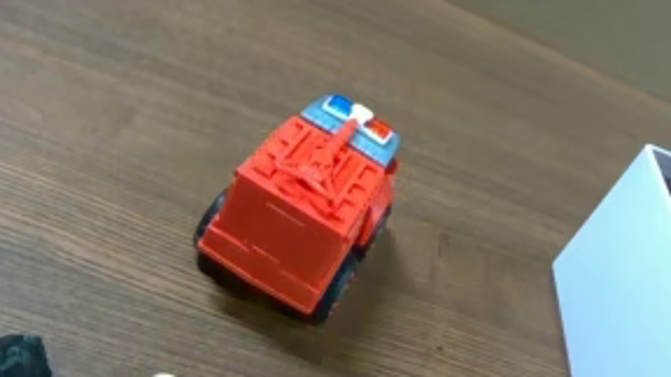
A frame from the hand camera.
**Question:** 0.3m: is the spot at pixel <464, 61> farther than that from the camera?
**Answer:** Yes

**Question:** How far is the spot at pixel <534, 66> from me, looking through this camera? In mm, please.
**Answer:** Somewhere near 584mm.

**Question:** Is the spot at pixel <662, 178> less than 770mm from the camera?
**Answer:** Yes

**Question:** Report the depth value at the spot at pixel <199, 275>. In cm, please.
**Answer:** Depth: 31.9cm.

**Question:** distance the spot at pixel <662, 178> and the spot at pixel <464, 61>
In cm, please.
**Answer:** 21.7cm

